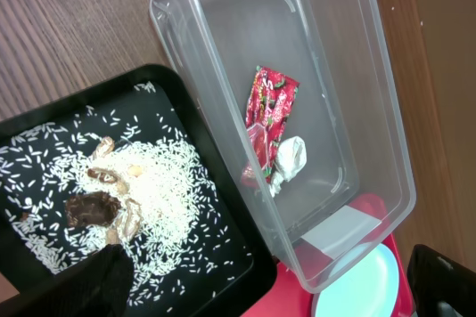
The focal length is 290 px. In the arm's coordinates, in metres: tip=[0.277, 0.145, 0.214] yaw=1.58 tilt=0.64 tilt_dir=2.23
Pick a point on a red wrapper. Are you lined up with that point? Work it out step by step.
Red wrapper: at (274, 86)
Going straight down, the gripper lands at: (155, 173)
Gap right in the picture ≈ 0.130 m
Gap up in the picture ≈ 0.094 m
Picture right, in the arm's axes = (cos(yaw), sin(yaw)) = (cos(1.58), sin(1.58)) = (-0.009, 1.000)
Picture up, in the arm's axes = (-sin(yaw), cos(yaw)) = (-1.000, -0.009)
Move = gap right × picture right + gap up × picture up = 0.130 × (-0.009, 1.000) + 0.094 × (-1.000, -0.009) = (-0.095, 0.129) m
Goal = tip + move = (0.277, 0.145) + (-0.095, 0.129) = (0.182, 0.274) m
Length of the move = √((-0.095)² + 0.129²) = 0.160 m
Lined up (within 0.02 m)? 0.160 ≥ 0.02, so no
